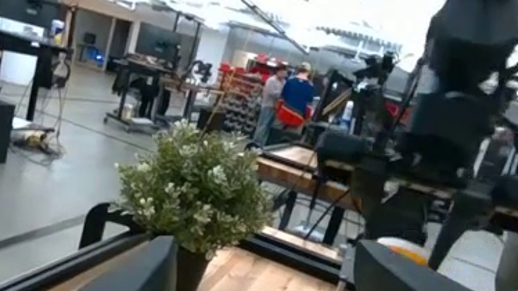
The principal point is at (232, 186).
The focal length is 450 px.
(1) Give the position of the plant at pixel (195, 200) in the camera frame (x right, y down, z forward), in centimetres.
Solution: (-4.0, 1.6, 50.1)
